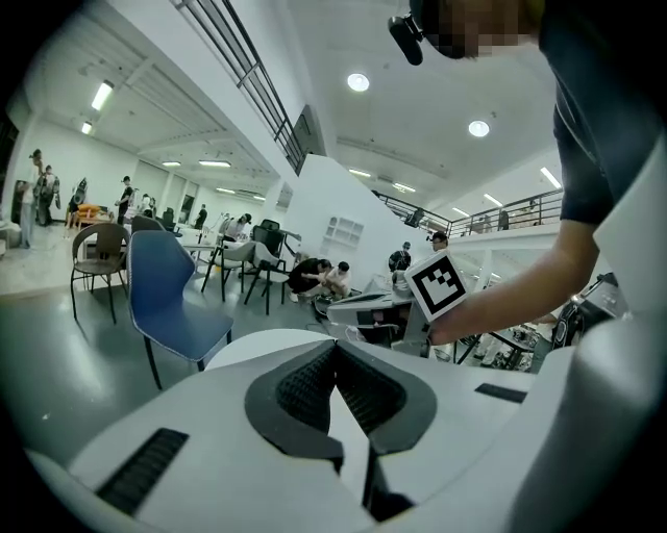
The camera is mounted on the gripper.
Estimate depth: the spot at pixel (305,232). Answer in meters. A rough figure will do.
4.7 m.
Which one is closer up, the spot at pixel (422,166) or the spot at pixel (393,185)?
The spot at pixel (422,166).
Please determine whether the spot at pixel (389,129) is closer to the camera than the spot at pixel (230,150). Yes or no?
No.
